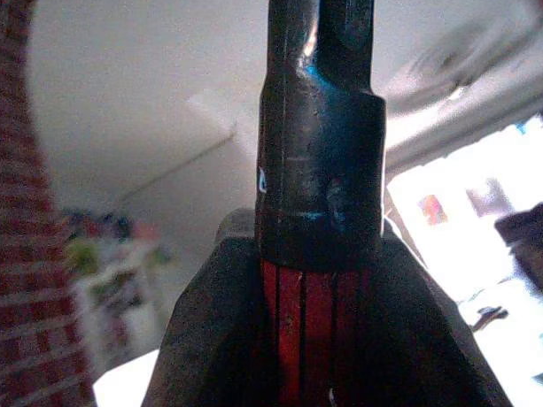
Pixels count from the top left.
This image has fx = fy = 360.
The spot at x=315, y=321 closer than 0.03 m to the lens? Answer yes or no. No
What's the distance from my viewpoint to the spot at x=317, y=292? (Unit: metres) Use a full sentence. Looking through the camera, the spot at x=317, y=292 is about 0.060 m away.
